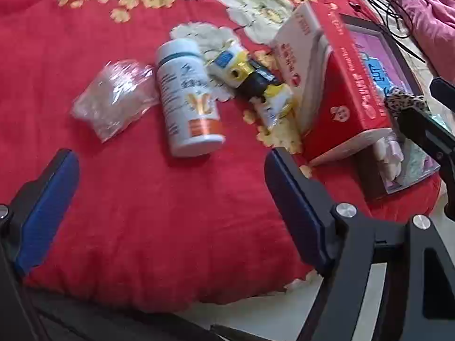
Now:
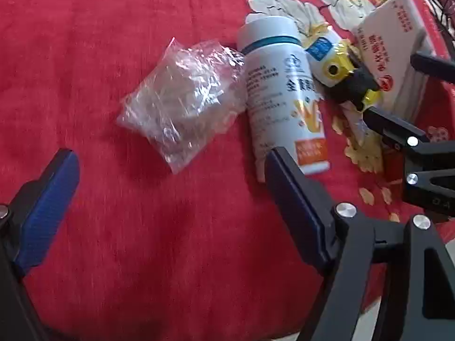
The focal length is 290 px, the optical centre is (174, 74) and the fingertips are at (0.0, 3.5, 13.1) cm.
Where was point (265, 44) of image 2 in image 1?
[170, 59]
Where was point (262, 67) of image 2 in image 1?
[167, 74]
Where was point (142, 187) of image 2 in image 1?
[87, 156]
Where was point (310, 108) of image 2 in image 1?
[200, 98]
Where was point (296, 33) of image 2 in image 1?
[196, 50]
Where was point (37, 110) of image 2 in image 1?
[22, 111]
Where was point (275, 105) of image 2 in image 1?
[174, 98]
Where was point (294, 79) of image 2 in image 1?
[187, 80]
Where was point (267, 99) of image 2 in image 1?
[170, 95]
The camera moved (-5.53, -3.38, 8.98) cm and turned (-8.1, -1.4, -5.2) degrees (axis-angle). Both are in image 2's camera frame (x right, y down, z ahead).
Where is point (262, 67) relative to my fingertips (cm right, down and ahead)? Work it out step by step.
Match in image 1: (167, 74)
Lens distortion: small
Without the rotation = (167, 74) rotated by (8.1, 1.4, 5.2) degrees = (176, 32)
Shift in x = 176 - 262 = -86 px
Pixels from centre = 176 - 174 = 2 px
Depth = (focal length * move right - pixels from centre * move ahead) / shift = (290 * (-5.53) - 2 * 8.98) / (-86) = (-1603.7 - 17.96) / (-86) = -1621.66 / (-86) = 18.9 cm
Right of the camera ≈ 5.9 cm
Down from the camera ≈ -0.5 cm
Offset = (right, down, depth) - fingertips = (5.9, -0.5, 18.9) - (0.0, 3.5, 13.1) = (5.9, -4.0, 5.8) cm
If I closed now, would that point be between the fingertips? no
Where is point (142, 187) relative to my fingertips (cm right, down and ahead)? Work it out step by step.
Match in image 1: (87, 156)
Lens distortion: small
Without the rotation = (87, 156) rotated by (8.1, 1.4, 5.2) degrees = (92, 105)
Shift in y = 105 - 187 = -82 px
Pixels from centre = 105 - 74 = 31 px
Depth = (focal length * move down - pixels from centre * move ahead) / shift = (290 * (-3.38) - 31 * 8.98) / (-82) = (-980.2 - 278.38) / (-82) = -1258.58 / (-82) = 15.3 cm
Right of the camera ≈ -1.8 cm
Down from the camera ≈ 6.4 cm
Offset = (right, down, depth) - fingertips = (-1.8, 6.4, 15.3) - (0.0, 3.5, 13.1) = (-1.8, 2.9, 2.2) cm
If I closed now, would that point be between the fingertips? no
